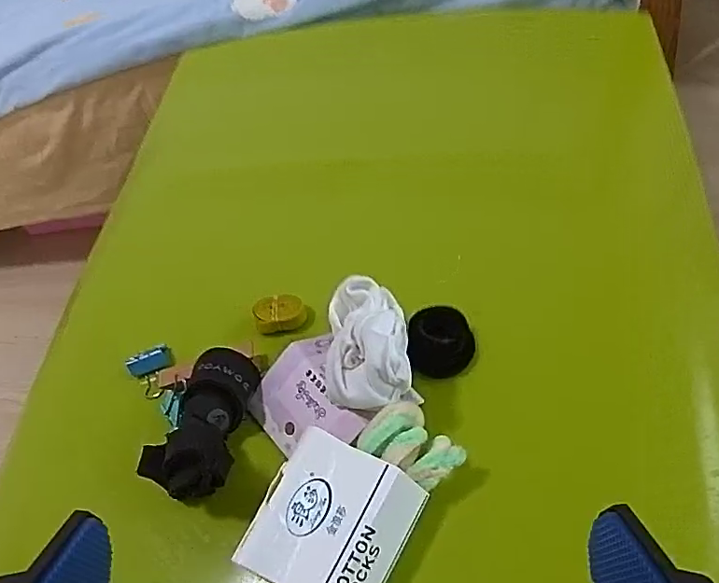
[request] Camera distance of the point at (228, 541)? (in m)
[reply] about 0.258 m
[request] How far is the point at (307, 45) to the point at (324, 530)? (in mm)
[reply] about 483 mm
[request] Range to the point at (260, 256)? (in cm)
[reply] about 37.4 cm
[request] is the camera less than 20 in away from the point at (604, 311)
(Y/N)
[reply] Y
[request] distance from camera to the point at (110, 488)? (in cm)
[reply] about 29.0 cm
